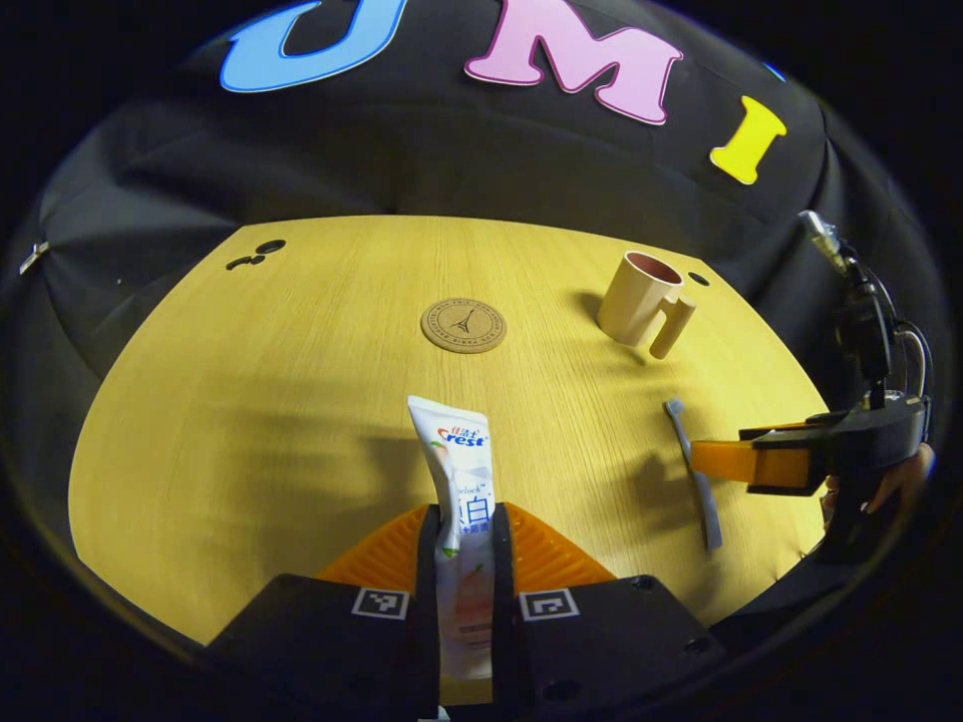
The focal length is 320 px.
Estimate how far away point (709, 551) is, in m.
0.173
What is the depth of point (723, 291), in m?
0.540
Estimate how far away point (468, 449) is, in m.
0.140
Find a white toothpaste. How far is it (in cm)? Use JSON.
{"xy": [450, 427], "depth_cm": 14.3}
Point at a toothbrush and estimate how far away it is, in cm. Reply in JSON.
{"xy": [673, 404], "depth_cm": 28.0}
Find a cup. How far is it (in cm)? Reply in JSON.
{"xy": [646, 284], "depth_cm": 27.8}
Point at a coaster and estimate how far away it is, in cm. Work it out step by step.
Position in the image: (463, 324)
Endpoints: (421, 325), (505, 325)
Size in pixels = 505 − 421 = 84 px
Actual size ≈ 8.6 cm
Distance from the camera = focal length × actual size / size in pixels = 320 × 8.6 / 84 = 32.8 cm
